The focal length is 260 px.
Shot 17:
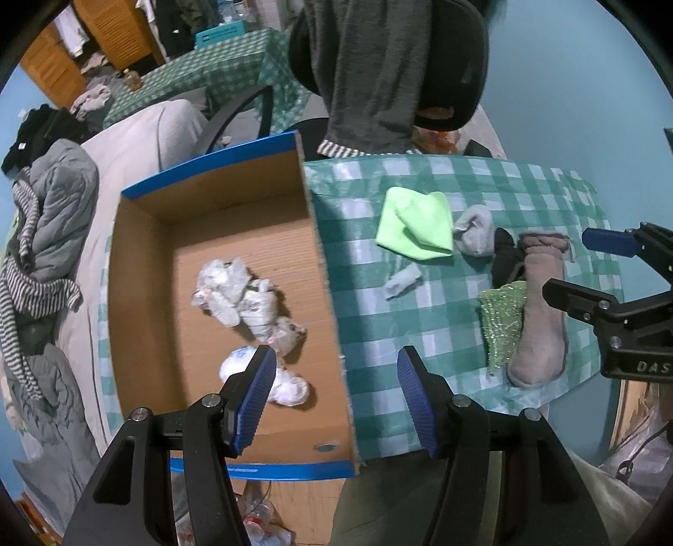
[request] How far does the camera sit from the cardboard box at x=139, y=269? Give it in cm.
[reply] 24.8 cm
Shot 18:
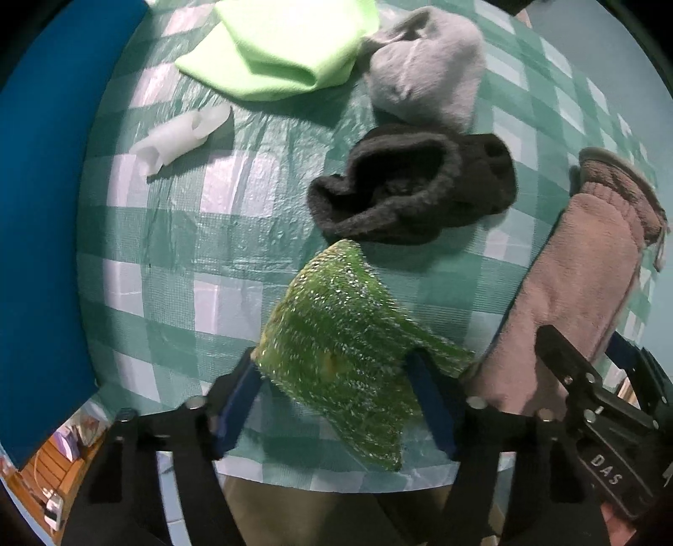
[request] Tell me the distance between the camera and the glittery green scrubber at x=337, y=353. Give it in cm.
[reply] 9.5 cm
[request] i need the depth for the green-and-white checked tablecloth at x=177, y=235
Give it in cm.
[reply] 9.1 cm
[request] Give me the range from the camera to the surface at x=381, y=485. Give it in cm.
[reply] 12.8 cm
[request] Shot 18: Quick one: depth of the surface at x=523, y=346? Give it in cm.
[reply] 11.0 cm
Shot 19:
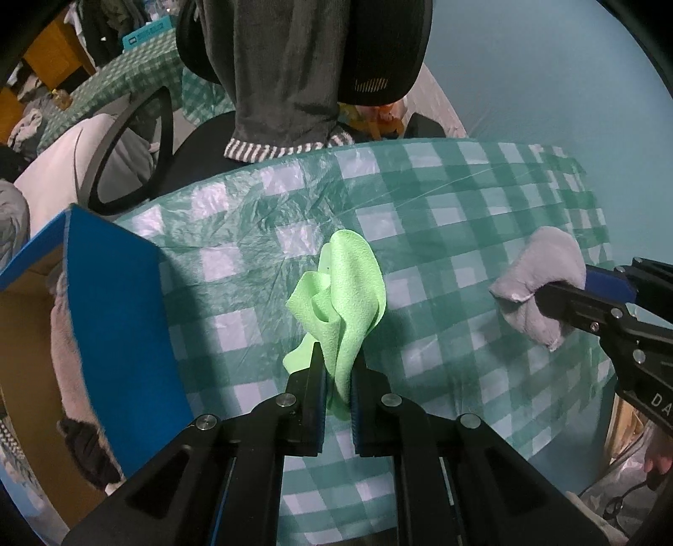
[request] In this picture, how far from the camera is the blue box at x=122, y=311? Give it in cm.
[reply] 12.6 cm
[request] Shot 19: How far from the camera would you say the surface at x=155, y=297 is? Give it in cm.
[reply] 17.6 cm
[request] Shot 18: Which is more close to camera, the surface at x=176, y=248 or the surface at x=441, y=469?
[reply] the surface at x=176, y=248
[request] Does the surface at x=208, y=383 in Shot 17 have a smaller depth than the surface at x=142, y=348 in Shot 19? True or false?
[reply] false
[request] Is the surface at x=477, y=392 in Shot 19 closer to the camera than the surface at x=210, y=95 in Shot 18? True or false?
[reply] false
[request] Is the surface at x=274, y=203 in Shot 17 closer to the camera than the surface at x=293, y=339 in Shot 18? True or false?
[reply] false
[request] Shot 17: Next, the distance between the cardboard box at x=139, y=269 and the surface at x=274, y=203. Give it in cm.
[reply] 19.2 cm
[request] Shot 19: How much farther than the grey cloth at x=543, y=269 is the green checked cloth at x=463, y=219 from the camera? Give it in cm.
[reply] 12.1 cm
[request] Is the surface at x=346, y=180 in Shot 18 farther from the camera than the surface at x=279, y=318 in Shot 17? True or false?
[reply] false
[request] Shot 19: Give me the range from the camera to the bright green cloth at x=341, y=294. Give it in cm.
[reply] 10.5 cm
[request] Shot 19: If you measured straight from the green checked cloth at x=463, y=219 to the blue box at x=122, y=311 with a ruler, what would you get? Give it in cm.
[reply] 28.7 cm
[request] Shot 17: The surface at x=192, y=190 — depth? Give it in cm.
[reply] 25.3 cm
